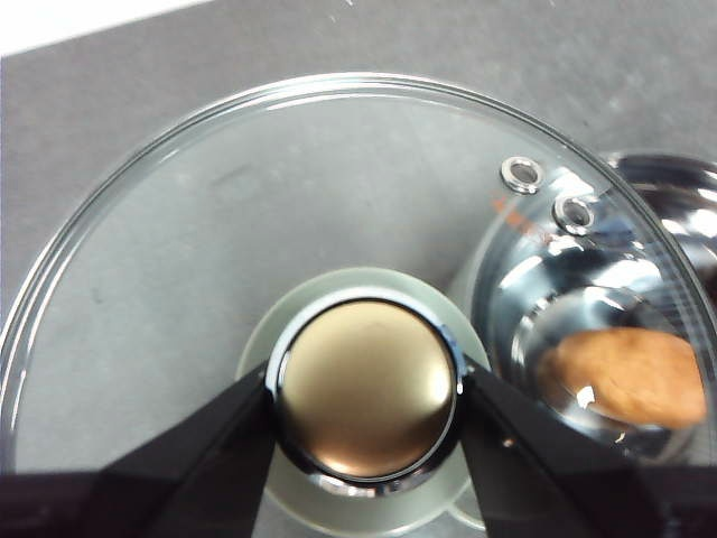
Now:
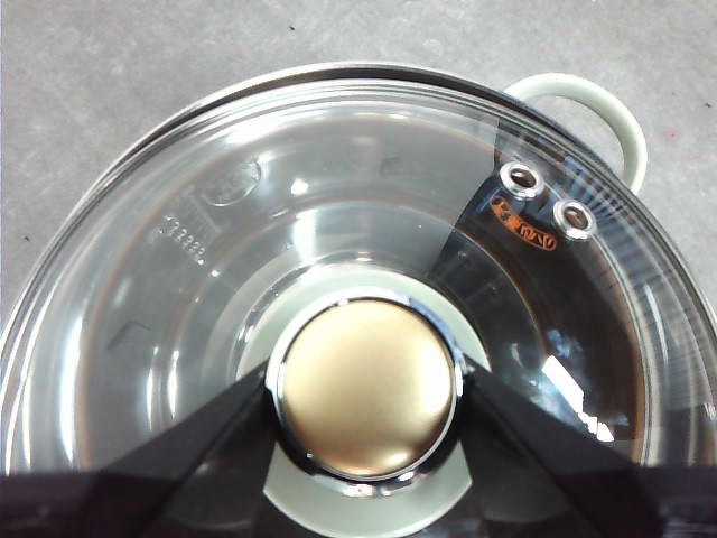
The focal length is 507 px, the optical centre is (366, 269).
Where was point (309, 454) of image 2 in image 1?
moved
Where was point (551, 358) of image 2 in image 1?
out of view
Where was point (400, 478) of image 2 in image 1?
moved
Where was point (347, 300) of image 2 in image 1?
moved
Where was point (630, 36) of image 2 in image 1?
out of view
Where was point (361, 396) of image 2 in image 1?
moved
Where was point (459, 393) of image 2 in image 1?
moved
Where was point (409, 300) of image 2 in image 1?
moved
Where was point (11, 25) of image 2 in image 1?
[379, 60]
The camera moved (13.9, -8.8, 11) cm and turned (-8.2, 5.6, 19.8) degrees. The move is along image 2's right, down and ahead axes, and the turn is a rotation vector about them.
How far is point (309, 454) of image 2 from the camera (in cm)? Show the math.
Same point in image 1: it moved, so can't triangulate
Depth by eye ≈ 10.3 cm
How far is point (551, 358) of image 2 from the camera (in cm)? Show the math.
Same point in image 1: out of view, so can't triangulate
Depth by eye ≈ 17.2 cm
